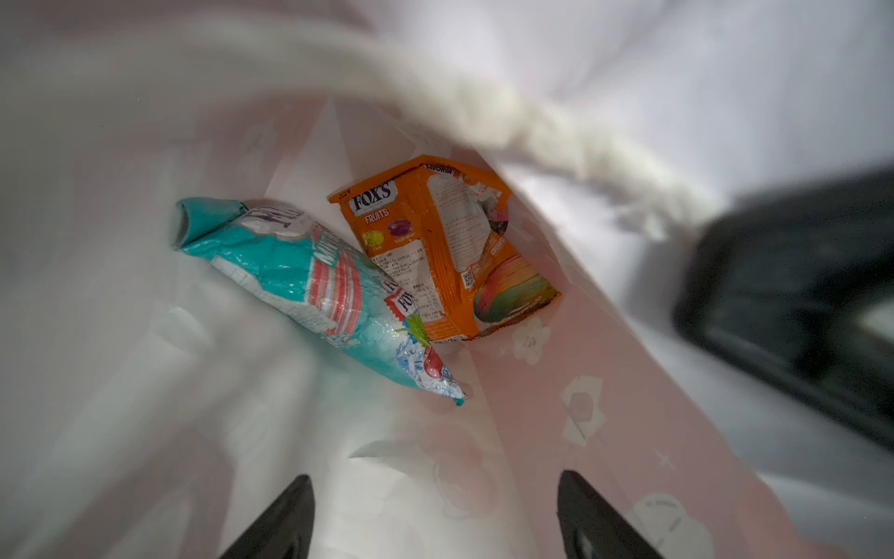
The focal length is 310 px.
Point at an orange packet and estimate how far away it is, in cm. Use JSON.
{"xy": [426, 214], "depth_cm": 19.8}
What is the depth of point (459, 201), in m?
0.192
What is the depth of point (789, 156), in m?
0.040
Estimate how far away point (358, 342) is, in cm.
19.1
